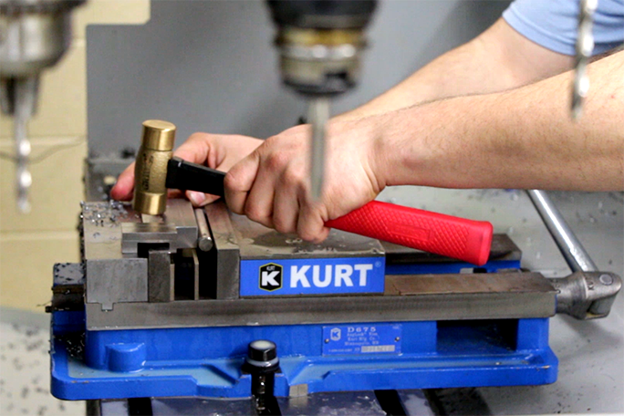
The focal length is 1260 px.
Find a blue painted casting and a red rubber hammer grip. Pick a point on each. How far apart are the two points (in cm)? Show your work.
Blue painted casting: pixel (303, 357), depth ≈ 99.5 cm
Red rubber hammer grip: pixel (420, 230), depth ≈ 101.0 cm
Gap across the image ≈ 13.6 cm
Depth gap = 101.0 − 99.5 = 1.5 cm
Total distance = √(gap across the image² + depth gap²) = √(13.6² + 1.5²) = 13.7 cm
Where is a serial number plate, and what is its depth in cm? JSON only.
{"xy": [362, 339], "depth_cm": 99.7}
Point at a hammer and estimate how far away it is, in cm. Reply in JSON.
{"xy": [357, 221], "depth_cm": 102.1}
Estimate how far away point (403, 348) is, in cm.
100.8
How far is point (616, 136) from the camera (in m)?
0.92
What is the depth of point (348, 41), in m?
0.63
